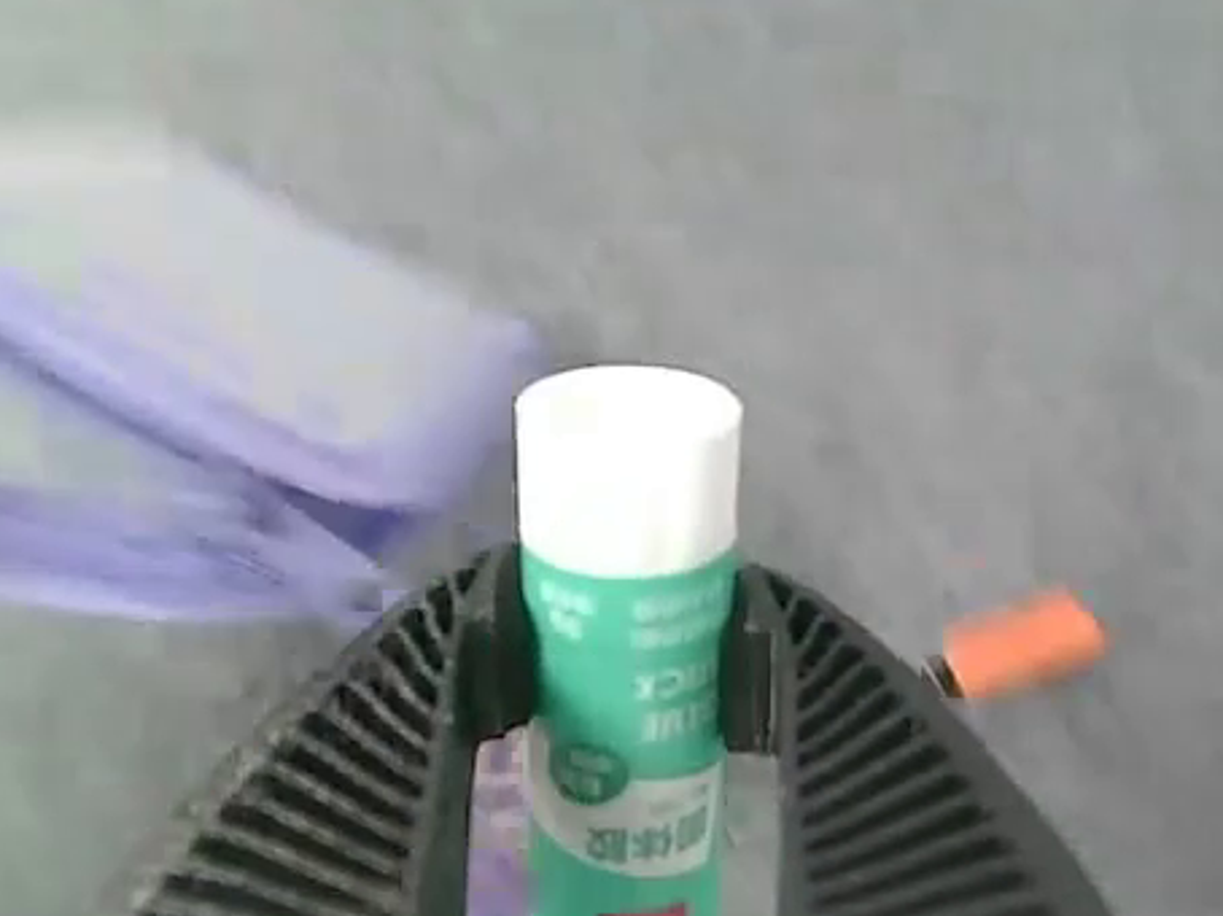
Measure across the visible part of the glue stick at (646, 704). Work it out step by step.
Actual size ~ 1.8 cm
Edge pixels: (540, 704), (717, 704)
Size in pixels = 717 - 540 = 177 px
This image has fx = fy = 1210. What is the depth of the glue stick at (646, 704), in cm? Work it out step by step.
Distance from the camera = focal length * actual size / size in pixels = 1210 * 1.8 / 177 = 12.3 cm
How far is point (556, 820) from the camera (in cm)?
13.0
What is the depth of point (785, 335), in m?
0.37
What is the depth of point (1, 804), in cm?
29.7
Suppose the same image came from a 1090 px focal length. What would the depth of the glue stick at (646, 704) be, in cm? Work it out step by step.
Distance from the camera = focal length * actual size / size in pixels = 1090 * 1.8 / 177 = 11.1 cm
